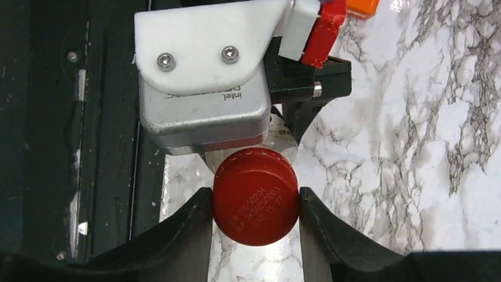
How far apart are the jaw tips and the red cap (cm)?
1.3 centimetres
